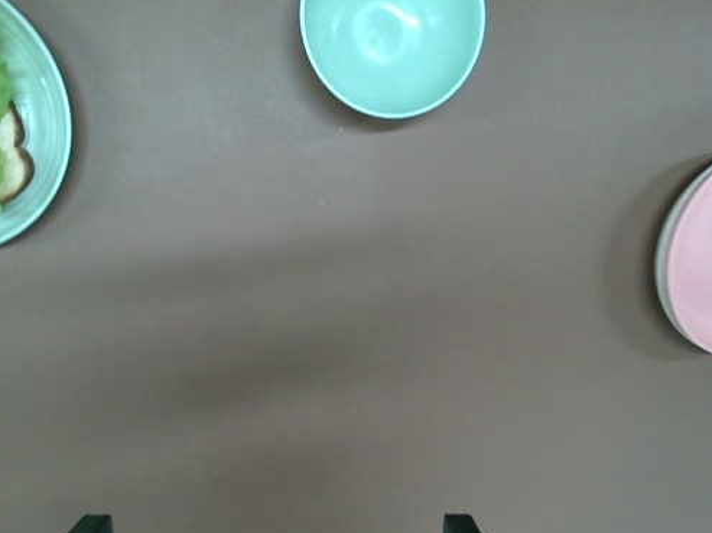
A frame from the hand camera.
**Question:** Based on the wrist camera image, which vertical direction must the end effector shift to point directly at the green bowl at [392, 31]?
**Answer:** Up.

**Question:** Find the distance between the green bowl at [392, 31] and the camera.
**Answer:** 437 mm.

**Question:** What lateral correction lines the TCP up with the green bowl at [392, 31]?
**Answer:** 70 mm right.

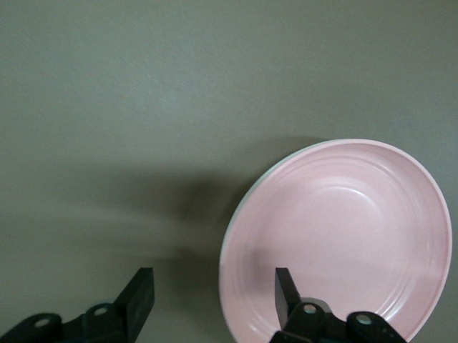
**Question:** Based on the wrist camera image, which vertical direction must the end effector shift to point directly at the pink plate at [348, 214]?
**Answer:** Up.

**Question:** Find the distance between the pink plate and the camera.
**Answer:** 232 mm.

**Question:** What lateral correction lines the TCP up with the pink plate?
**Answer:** 109 mm right.

